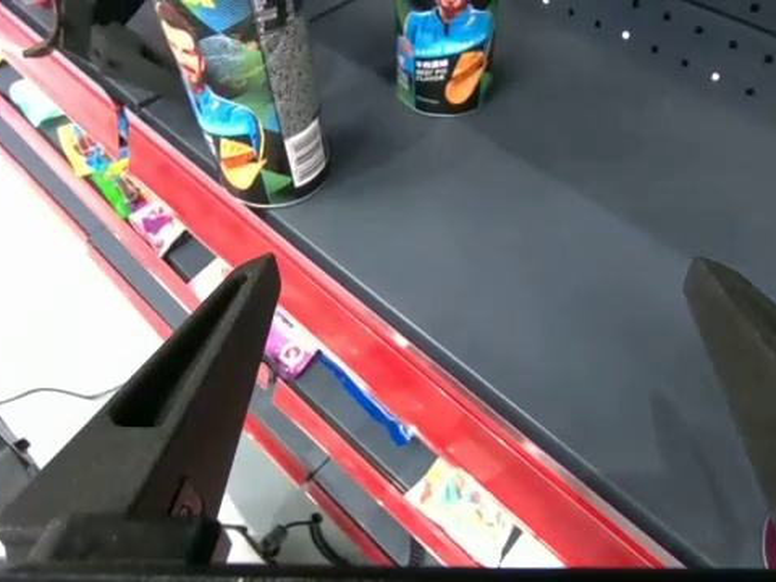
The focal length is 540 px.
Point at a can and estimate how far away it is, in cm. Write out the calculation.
Position in the image: (447, 26)
Edges: (398, 58), (492, 58)
Apparent size = 492 - 398 = 94 px
Real size ≈ 5.9 cm
Depth = focal length * real size / apparent size = 540 * 5.9 / 94 = 33.9 cm
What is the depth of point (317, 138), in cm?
29.2
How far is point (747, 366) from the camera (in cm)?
9.7
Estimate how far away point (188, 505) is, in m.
0.080
